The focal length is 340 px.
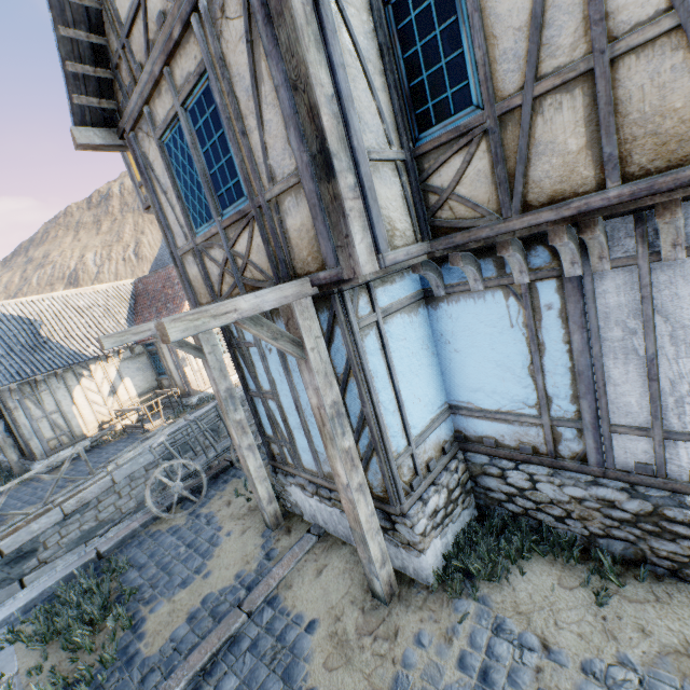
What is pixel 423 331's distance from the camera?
480 cm

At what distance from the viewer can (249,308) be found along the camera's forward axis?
3.11 meters

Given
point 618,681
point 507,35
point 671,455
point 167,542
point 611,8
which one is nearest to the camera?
point 611,8

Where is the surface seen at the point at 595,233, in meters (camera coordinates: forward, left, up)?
(3.01, -2.19, 0.97)

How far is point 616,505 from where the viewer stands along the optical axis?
3.86m

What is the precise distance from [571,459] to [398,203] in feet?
12.1

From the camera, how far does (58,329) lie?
568 inches

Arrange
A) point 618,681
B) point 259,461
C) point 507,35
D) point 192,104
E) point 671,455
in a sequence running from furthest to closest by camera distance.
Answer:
point 259,461, point 192,104, point 671,455, point 618,681, point 507,35

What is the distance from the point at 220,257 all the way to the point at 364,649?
16.8 ft

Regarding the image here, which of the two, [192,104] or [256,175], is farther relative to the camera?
[192,104]

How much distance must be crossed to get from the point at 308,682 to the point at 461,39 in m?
6.51

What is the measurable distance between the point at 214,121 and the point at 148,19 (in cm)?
158

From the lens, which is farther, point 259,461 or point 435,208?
point 259,461

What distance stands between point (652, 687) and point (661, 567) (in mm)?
1235

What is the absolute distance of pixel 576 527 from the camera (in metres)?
4.27

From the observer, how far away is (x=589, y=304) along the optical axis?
352 cm

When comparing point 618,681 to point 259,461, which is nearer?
point 618,681

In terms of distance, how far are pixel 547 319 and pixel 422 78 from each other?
2.80 metres

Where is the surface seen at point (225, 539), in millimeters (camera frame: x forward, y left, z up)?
(6332, 2187, -3572)

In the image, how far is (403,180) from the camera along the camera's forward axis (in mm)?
3561

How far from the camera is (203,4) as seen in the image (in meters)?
3.27

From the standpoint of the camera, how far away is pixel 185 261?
553 cm

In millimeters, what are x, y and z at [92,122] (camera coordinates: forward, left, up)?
(5281, 3870, 3408)
